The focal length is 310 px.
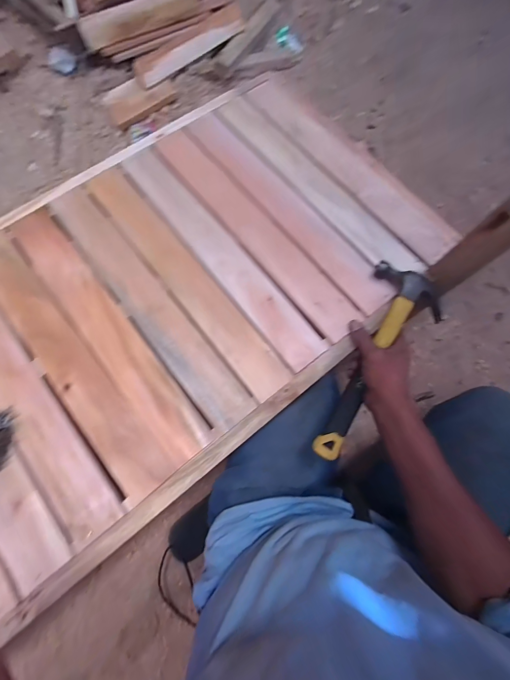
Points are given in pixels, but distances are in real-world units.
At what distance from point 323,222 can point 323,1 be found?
4.330 ft

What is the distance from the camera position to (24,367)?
19.07 inches

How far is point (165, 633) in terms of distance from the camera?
686 millimetres

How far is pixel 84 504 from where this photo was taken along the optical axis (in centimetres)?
43.1

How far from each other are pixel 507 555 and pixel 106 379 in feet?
1.786

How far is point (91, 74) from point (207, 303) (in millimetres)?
1126

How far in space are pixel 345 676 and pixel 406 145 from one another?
154.8cm

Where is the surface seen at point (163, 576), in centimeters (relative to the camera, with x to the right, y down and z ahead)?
(-20.8, 53.8, 71.1)

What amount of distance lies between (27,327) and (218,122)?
0.539m

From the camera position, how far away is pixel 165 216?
576 millimetres

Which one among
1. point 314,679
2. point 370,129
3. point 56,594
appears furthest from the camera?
point 370,129

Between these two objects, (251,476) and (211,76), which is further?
(211,76)

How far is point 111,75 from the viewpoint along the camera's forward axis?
1.077 metres

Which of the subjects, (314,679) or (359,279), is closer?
(314,679)

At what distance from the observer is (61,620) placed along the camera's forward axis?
0.686 m

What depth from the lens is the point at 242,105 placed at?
2.177 ft

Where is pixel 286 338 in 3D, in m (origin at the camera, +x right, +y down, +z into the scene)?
(0.051, -0.003, 0.507)

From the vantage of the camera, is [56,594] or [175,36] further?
[175,36]

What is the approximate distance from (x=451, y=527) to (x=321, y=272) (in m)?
0.394

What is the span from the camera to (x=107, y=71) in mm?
1074

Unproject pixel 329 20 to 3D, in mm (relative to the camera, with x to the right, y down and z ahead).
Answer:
(301, -1288, 1261)

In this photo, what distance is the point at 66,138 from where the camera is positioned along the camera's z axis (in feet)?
3.518

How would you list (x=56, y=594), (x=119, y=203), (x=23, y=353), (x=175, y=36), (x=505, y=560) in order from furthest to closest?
(x=175, y=36)
(x=119, y=203)
(x=23, y=353)
(x=56, y=594)
(x=505, y=560)
